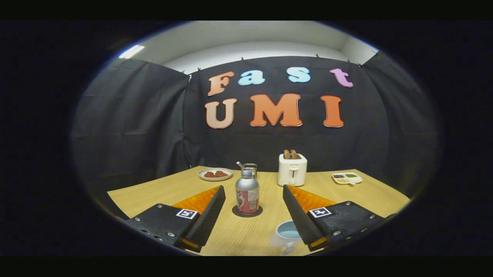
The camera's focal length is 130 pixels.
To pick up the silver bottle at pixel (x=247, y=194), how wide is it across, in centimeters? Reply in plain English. Measured across, the silver bottle at pixel (x=247, y=194) comes to 6.8 centimeters.
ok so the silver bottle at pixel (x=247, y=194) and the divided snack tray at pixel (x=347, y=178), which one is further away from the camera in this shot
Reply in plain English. Ranking the silver bottle at pixel (x=247, y=194) and the divided snack tray at pixel (x=347, y=178) by depth, the farther comes out as the divided snack tray.
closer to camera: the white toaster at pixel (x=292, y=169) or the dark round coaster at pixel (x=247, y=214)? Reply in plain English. Comparing the white toaster at pixel (x=292, y=169) with the dark round coaster at pixel (x=247, y=214), the nearer to the camera is the dark round coaster.
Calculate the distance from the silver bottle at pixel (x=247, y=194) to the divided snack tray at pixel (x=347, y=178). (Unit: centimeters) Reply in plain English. The Euclidean distance from the silver bottle at pixel (x=247, y=194) to the divided snack tray at pixel (x=347, y=178) measures 58.2 centimeters.
